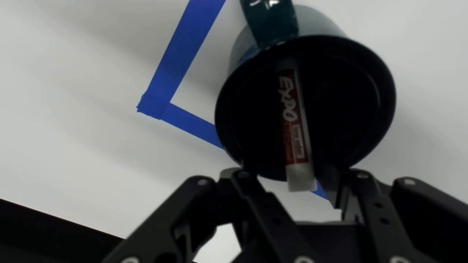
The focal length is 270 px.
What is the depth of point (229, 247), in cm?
41.2
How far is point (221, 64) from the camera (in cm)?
23.5
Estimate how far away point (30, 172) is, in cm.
32.4
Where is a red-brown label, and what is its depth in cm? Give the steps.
Position in the image: (291, 118)
Edge pixels: (286, 69), (296, 163)
Apparent size = √((296 - 286)² + (163 - 69)²) = 95 px
Actual size ≈ 6.4 cm
Distance = focal length · actual size / apparent size = 270 · 6.4 / 95 = 18.2 cm
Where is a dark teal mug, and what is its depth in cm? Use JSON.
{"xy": [346, 80], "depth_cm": 17.5}
